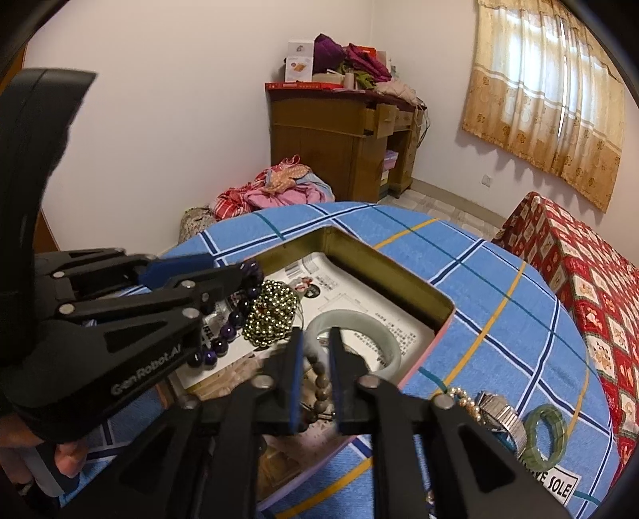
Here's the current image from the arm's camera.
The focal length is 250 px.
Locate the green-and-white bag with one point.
no green-and-white bag in this image
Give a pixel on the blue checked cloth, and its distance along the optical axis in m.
(499,304), 0.212 m
